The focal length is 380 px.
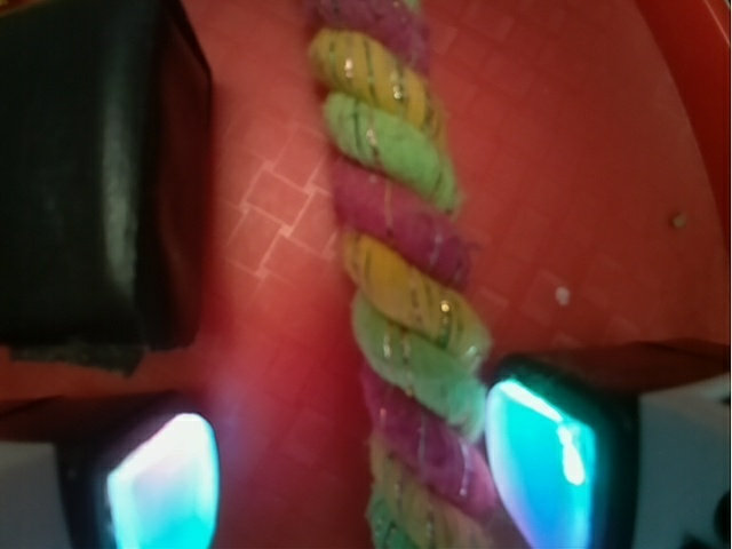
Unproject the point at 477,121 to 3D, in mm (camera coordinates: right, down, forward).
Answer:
(23, -28, 65)

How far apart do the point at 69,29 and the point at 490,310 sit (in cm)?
7.3

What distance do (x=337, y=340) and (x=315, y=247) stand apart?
0.64 inches

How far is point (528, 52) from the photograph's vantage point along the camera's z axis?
67 millimetres

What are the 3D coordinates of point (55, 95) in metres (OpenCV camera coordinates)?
(-0.035, -0.022, 0.042)

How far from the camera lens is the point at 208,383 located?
62mm

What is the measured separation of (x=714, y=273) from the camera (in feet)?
0.226

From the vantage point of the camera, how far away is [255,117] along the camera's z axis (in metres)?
0.064

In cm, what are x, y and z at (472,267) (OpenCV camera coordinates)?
(2.1, -0.2, 6.4)

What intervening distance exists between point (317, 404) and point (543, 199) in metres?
0.053

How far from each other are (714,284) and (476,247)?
5.3 cm

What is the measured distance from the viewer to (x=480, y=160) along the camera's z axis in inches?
2.56

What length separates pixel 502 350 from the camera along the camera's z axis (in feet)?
0.211

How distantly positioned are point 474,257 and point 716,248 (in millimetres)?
54

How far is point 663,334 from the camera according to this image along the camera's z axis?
6.7 cm

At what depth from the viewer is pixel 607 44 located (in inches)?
2.69

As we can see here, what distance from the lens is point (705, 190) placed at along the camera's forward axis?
69 millimetres
